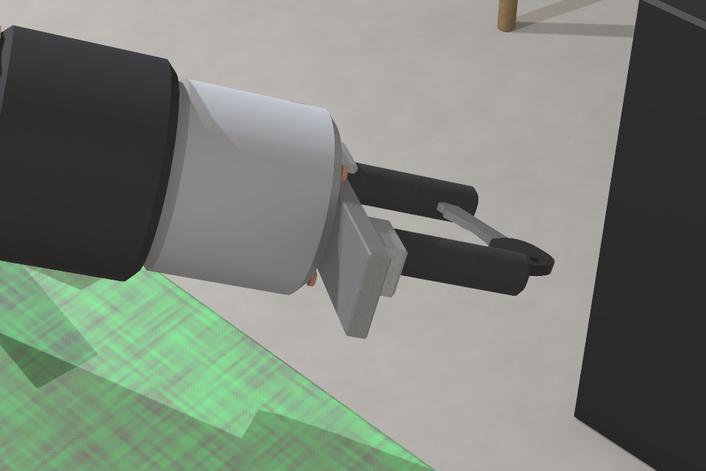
the point at (393, 136)/the point at (332, 181) farther from lens = the point at (393, 136)
real distance the key seen at (498, 240) to the point at (106, 218) = 12 cm
the key seen at (498, 240) camera depth = 42 cm
depth of the point at (357, 149) = 197 cm
far object the point at (494, 214) vs the point at (418, 191) = the point at (494, 214)
camera depth of the point at (510, 350) = 170 cm
viewer distance to the point at (106, 218) = 37 cm
